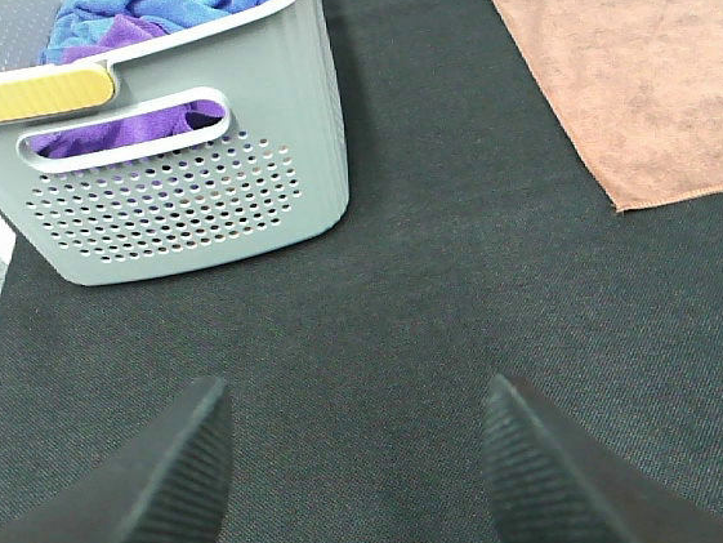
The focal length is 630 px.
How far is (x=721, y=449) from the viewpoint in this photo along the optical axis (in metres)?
0.348

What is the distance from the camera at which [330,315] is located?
43.5cm

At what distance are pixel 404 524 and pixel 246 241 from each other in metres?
0.216

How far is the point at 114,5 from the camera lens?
1.557 feet

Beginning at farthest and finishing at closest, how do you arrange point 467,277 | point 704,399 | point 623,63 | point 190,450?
point 623,63
point 467,277
point 704,399
point 190,450

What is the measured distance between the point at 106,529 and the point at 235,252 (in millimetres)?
395

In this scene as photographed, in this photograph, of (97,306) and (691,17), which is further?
(691,17)

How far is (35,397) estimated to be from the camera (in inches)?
16.82

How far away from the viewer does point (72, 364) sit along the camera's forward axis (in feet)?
1.443

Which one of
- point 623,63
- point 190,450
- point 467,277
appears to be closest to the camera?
point 190,450

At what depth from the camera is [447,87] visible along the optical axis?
0.563m

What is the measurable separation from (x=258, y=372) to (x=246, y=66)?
0.629 ft

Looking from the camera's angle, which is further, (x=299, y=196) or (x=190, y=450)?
(x=299, y=196)

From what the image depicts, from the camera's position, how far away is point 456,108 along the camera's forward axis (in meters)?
0.544

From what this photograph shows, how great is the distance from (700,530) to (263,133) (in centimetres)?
34.1

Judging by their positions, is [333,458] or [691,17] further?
[691,17]

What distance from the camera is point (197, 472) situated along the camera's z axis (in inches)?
3.96

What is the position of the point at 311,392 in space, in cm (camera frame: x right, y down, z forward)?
(-3.2, 7.6, 40.1)

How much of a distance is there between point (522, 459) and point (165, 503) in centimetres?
5.4

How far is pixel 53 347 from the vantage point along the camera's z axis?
45.0cm

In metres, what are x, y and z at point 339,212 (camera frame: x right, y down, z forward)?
(-0.016, -0.044, 0.470)

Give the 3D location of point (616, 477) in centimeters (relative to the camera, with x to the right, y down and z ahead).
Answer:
(3.3, 2.7, 8.4)

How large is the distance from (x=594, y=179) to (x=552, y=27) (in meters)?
0.198
